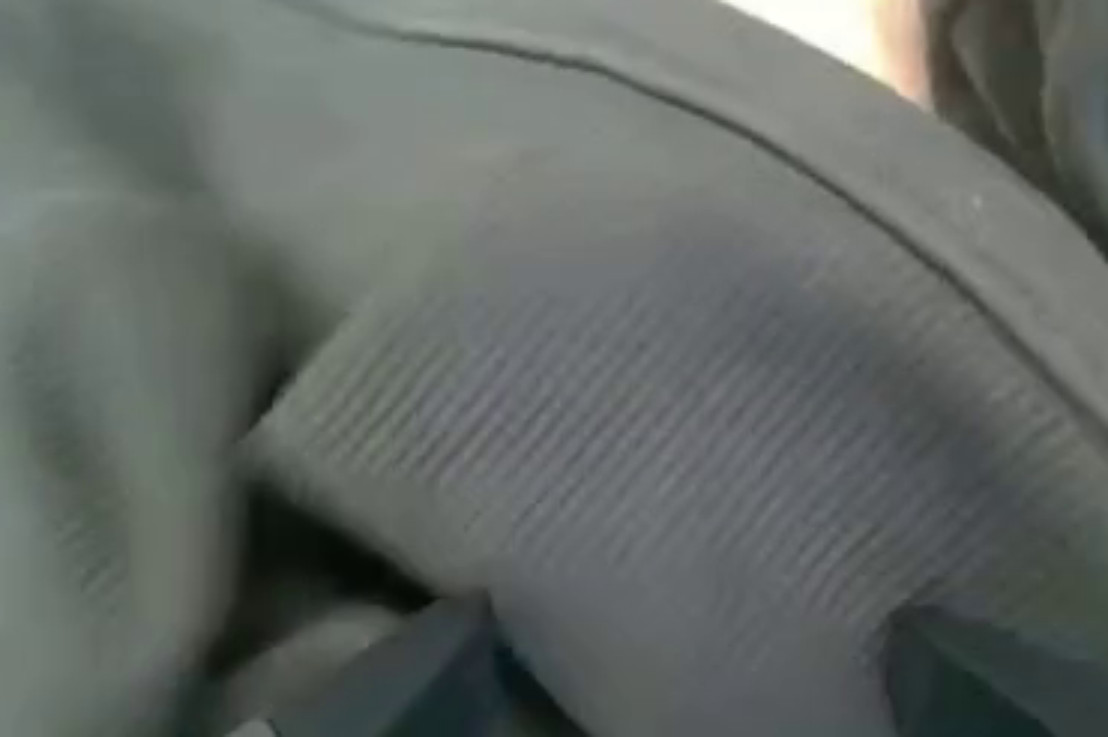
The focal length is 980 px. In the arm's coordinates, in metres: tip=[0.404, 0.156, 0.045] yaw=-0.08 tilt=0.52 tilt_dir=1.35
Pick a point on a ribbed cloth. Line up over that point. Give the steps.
Ribbed cloth: at (699, 492)
Spot straight below the gripper: (703, 660)
Offset right in the image ≈ -0.002 m
Offset up in the image ≈ 0.017 m
Image right, in the arm's axes = (cos(yaw), sin(yaw)) = (cos(-0.08), sin(-0.08)) = (0.997, -0.080)
Image up, in the arm's axes = (-sin(yaw), cos(yaw)) = (0.080, 0.997)
Move = offset right × image right + offset up × image up = -0.002 × (0.997, -0.080) + 0.017 × (0.080, 0.997) = (-0.001, 0.017) m
Target = tip + move = (0.404, 0.156) + (-0.001, 0.017) = (0.403, 0.173) m
Distance to move = √((-0.001)² + 0.017²) = 0.017 m
Lined up to begin with (within 0.02 m)? 0.017 < 0.02, so yes
